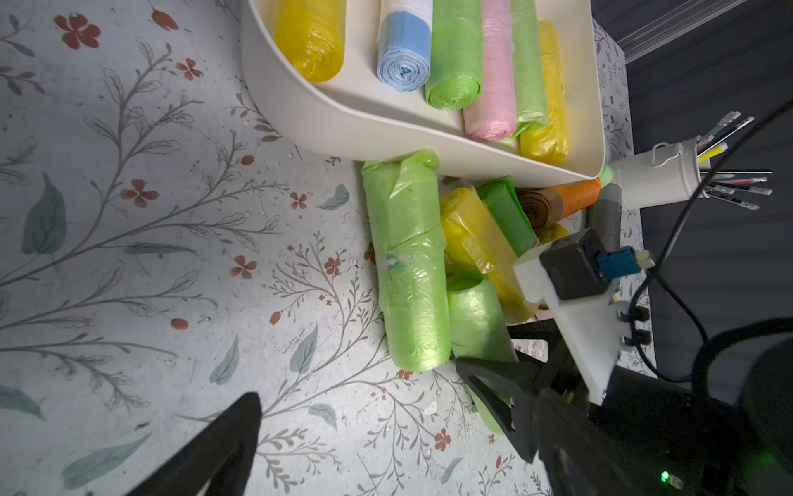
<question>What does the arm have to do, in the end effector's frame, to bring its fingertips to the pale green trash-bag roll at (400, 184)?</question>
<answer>Right 0.004 m, up 0.036 m, forward 0.133 m.</answer>
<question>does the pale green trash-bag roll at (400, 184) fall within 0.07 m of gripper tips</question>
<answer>Nope.</answer>
